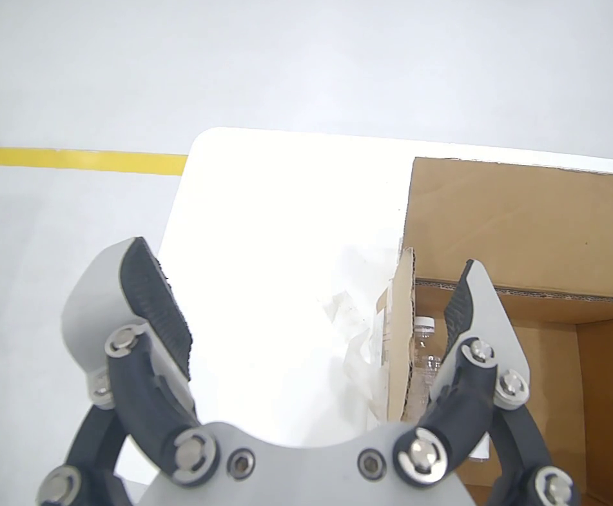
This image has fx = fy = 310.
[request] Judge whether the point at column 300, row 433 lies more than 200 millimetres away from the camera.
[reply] yes
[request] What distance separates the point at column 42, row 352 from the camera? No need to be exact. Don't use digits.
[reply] one thousand eighty-three millimetres
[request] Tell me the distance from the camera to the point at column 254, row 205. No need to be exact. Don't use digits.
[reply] five hundred thirty millimetres
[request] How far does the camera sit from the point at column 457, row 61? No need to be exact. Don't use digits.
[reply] one thousand three hundred thirty-seven millimetres
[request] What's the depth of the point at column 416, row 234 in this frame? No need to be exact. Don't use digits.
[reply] three hundred three millimetres
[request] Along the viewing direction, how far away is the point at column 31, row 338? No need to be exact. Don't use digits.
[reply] one thousand one hundred one millimetres
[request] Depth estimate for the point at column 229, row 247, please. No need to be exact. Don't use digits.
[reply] five hundred eleven millimetres
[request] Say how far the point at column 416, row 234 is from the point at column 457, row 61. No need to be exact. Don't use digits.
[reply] one thousand four hundred sixty-three millimetres
